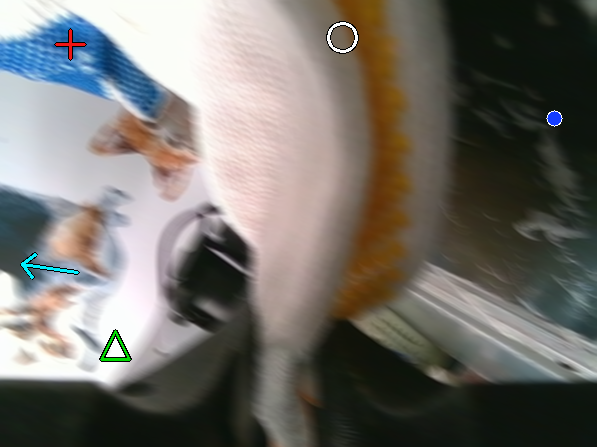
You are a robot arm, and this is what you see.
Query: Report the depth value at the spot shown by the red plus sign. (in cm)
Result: Roughly 19 centimeters.
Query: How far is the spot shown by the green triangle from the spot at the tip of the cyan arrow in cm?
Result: The distance is about 20 centimeters.
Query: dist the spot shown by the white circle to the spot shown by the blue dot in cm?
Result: Just about 3 centimeters.
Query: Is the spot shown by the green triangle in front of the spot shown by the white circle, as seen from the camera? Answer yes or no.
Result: No
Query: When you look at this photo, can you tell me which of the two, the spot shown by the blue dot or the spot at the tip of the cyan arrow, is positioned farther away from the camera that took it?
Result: The spot at the tip of the cyan arrow is more distant.
